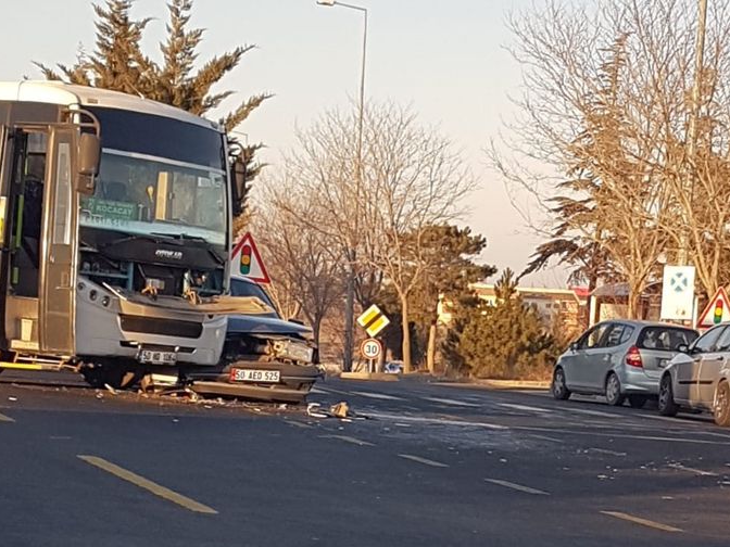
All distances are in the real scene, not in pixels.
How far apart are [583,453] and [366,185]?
127 feet

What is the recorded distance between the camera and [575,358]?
27567mm

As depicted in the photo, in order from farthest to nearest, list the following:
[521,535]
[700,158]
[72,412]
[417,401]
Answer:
[700,158]
[417,401]
[72,412]
[521,535]

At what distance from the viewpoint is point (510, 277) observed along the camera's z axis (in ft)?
157

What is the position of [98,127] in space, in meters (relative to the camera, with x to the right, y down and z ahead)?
(-2.84, -1.55, 16.01)

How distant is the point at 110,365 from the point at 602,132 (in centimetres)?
2026

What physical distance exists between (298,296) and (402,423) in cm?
4722

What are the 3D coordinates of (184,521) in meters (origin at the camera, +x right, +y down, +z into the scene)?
(-1.05, 1.45, 8.79)

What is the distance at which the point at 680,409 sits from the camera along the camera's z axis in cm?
2401

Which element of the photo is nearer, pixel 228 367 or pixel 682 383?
pixel 228 367

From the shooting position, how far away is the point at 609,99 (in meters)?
36.1

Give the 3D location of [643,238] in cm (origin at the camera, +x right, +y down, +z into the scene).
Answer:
(703, -89, 3824)

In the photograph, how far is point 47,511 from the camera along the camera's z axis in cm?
861

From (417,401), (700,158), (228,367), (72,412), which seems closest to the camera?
(72,412)

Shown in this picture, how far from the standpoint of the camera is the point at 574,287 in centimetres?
6545

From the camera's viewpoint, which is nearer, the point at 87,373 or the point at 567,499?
the point at 567,499

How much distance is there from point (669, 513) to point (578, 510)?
724 millimetres

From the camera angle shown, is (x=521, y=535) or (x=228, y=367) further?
(x=228, y=367)

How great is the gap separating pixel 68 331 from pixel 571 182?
23.0m

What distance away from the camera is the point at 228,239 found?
17846mm

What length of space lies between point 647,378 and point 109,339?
12.0m

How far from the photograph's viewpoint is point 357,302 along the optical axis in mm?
63757

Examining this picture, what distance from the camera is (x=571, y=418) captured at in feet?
66.9
